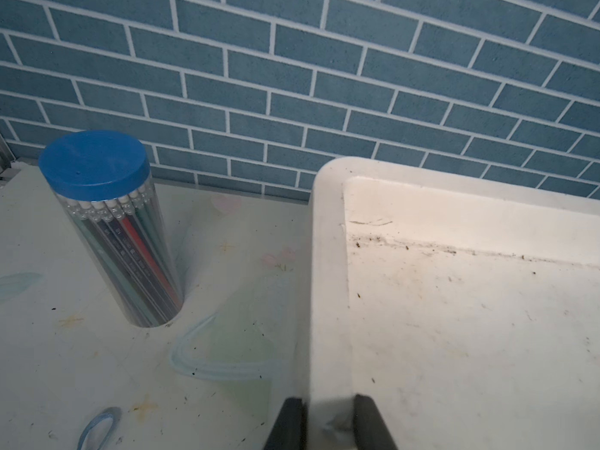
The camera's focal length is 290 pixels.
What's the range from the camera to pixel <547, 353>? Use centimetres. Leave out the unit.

12.7

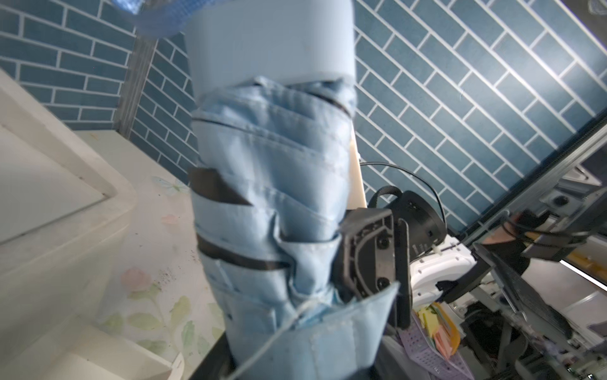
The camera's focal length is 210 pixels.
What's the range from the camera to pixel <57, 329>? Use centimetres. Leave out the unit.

19.0

